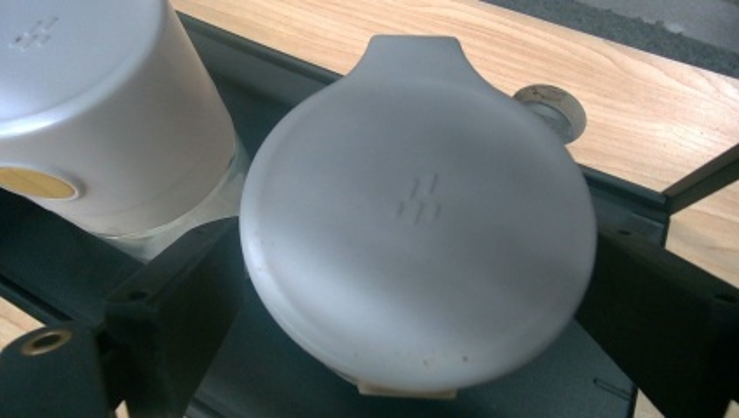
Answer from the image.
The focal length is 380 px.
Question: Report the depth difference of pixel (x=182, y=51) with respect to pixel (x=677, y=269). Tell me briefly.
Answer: Seen from the camera, pixel (x=182, y=51) lies further off than pixel (x=677, y=269) by about 2.8cm.

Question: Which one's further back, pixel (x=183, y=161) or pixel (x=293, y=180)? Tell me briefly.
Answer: Between pixel (x=183, y=161) and pixel (x=293, y=180), the greater distance from the camera belongs to pixel (x=183, y=161).

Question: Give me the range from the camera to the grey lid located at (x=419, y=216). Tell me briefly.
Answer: The grey lid located at (x=419, y=216) lies at roughly 7.2cm from the camera.

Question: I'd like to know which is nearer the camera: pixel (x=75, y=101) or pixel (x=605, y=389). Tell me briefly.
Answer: Between pixel (x=75, y=101) and pixel (x=605, y=389), the one that comes first in depth is pixel (x=75, y=101).

